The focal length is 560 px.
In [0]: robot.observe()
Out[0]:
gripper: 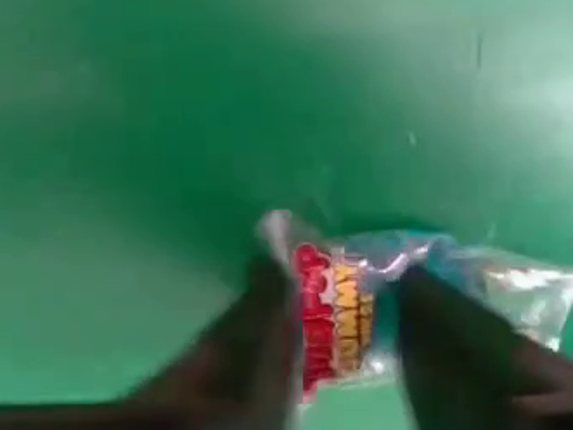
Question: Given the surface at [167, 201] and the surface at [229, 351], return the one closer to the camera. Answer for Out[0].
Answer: The surface at [229, 351].

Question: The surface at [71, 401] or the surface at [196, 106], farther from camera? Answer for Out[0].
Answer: The surface at [71, 401].

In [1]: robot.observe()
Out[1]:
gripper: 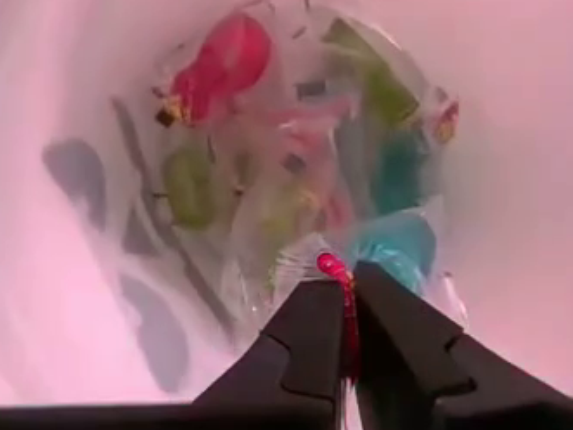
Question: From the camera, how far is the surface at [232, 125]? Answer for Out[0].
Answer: 89 millimeters.

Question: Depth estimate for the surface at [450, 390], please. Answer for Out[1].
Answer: 61 millimeters.

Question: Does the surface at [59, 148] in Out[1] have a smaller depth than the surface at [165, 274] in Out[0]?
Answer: No.

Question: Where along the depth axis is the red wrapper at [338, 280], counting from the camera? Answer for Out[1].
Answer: 95 millimeters.

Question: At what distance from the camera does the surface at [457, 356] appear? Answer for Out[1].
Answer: 68 millimeters.

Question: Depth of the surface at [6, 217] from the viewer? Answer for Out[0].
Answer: 88 millimeters.

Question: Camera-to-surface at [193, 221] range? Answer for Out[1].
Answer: 199 millimeters.

